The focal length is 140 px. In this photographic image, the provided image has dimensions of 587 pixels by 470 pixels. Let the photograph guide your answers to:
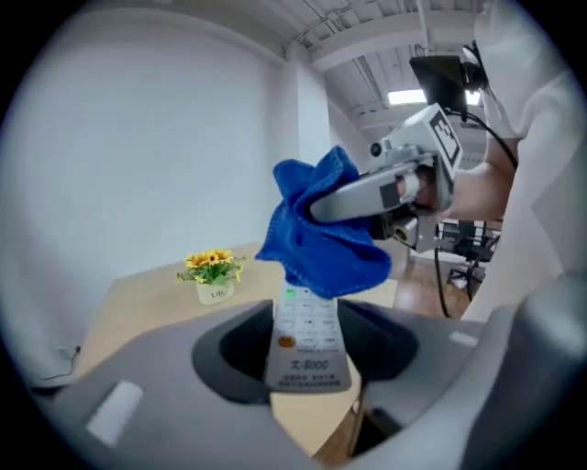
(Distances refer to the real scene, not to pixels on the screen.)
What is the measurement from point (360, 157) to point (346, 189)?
333.3 cm

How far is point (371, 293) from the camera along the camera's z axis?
419 mm

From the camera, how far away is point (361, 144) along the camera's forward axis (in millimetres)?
2659

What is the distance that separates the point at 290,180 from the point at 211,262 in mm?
386

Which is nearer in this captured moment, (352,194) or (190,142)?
(352,194)

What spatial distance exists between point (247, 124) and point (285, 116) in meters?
0.378

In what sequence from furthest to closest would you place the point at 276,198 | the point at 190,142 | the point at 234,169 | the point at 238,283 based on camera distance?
1. the point at 276,198
2. the point at 234,169
3. the point at 190,142
4. the point at 238,283

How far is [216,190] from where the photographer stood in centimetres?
85.3

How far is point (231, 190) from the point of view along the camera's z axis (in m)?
0.931

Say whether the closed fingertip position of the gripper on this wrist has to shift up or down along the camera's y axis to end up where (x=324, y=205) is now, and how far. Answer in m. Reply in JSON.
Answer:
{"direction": "up", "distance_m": 0.076}

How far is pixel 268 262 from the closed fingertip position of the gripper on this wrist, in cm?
62.5

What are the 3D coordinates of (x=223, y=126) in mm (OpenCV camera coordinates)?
(-522, -764, 780)

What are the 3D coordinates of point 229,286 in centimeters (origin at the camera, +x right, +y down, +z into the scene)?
(-22.9, 18.9, 43.3)

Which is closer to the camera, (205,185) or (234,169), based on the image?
(205,185)

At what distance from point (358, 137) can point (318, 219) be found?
3.412 m

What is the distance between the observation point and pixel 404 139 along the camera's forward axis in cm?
11.6

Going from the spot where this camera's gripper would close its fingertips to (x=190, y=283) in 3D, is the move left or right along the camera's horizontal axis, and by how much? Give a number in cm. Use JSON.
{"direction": "left", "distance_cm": 47.1}

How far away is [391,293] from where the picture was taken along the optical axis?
403 millimetres

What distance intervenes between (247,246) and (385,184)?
100.6 cm

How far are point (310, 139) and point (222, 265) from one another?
4.062ft

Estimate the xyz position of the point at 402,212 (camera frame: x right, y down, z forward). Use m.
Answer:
(0.138, -0.026, 0.153)

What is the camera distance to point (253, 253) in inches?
33.14

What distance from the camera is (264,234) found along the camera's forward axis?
3.955 ft

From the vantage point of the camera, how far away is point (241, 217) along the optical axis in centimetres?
102.2

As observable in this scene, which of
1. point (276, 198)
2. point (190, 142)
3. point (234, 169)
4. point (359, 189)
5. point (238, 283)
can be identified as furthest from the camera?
point (276, 198)

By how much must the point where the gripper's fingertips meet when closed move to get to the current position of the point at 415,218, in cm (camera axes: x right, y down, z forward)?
(13.0, -7.0, 1.9)
